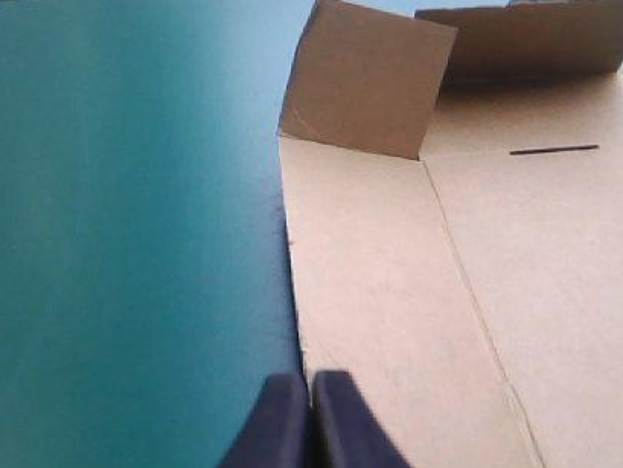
Estimate the true distance between the spot at (232, 182) and the spot at (52, 244). Give it in cm.
11.8 cm.
Estimate the true distance between the spot at (532, 247) and the spot at (153, 249). Give it in cm.
22.0 cm.
Estimate the true distance between the spot at (596, 86) and the spot at (185, 400). Give it in cm.
39.7 cm.
Need the camera-distance difference: the spot at (596, 86) minus the spot at (232, 182). Give it in cm.
8.1 cm.
Tell me the distance between the camera and the spot at (515, 206). Give it in cm.
46.6 cm.
farther from camera: the spot at (185, 400) or the spot at (153, 249)?
The spot at (153, 249).
